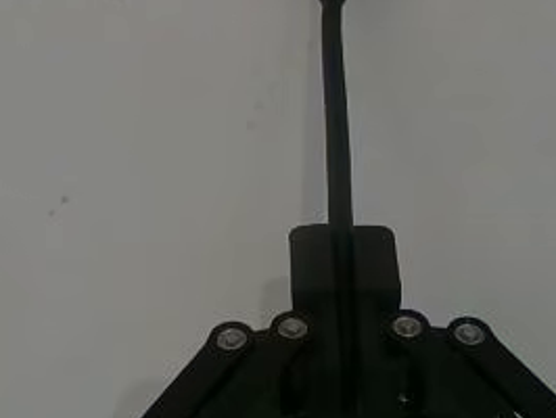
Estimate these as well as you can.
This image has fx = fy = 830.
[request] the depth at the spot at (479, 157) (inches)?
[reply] ~7.8 inches.
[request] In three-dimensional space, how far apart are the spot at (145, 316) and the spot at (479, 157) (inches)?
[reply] ~3.7 inches.
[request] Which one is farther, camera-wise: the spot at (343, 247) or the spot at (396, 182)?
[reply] The spot at (396, 182).
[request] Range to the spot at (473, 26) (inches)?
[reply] ~8.1 inches.
